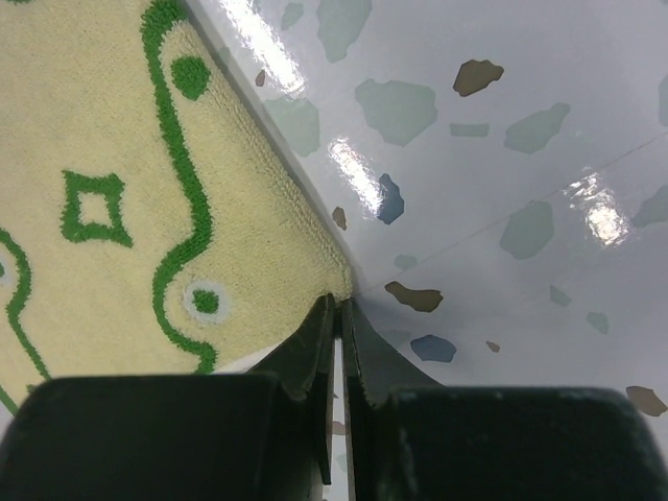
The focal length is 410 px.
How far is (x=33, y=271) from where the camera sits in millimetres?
191

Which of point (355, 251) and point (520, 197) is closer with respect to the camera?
point (520, 197)

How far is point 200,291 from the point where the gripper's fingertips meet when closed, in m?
0.057

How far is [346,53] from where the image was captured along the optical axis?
0.382 feet

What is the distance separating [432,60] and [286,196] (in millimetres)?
61

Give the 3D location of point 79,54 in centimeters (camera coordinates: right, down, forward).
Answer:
(-9.1, -7.0, 14.0)

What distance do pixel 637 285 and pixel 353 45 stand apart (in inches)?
4.20

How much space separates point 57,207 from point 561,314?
197 millimetres

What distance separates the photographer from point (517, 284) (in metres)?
0.129

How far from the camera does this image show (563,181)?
0.369 feet

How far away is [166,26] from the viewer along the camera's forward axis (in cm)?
12.7

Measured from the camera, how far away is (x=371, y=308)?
14.9cm

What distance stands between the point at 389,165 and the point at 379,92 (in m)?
0.021

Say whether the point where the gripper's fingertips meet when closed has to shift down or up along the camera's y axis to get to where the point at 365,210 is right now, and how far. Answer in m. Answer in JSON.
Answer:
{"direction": "up", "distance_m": 0.033}

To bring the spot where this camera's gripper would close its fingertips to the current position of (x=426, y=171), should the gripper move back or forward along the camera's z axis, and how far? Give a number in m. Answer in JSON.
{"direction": "back", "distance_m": 0.026}

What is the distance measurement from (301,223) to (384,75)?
54 mm

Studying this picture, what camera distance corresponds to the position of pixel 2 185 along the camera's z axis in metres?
0.175

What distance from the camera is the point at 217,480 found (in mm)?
29

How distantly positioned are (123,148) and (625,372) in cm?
18.8

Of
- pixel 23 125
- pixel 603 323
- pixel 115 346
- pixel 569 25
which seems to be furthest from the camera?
pixel 115 346

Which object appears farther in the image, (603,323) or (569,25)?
(603,323)

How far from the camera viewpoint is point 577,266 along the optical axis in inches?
4.75

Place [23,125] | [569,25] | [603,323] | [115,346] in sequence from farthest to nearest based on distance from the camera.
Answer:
1. [115,346]
2. [23,125]
3. [603,323]
4. [569,25]

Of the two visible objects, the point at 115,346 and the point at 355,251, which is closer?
the point at 355,251

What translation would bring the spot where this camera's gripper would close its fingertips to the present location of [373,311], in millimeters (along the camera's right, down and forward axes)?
(13, 2, 0)

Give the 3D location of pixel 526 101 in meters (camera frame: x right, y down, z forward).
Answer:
(0.049, -0.041, 0.107)

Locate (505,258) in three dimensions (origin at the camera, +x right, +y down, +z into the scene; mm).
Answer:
(50, 0, 126)
